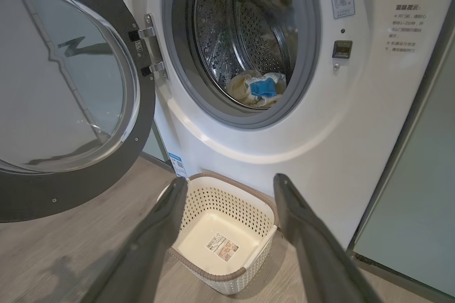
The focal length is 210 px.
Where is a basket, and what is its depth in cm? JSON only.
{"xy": [221, 246], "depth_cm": 56.9}
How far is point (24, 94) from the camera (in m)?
0.356
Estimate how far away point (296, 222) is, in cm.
7.8
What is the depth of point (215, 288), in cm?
44.5
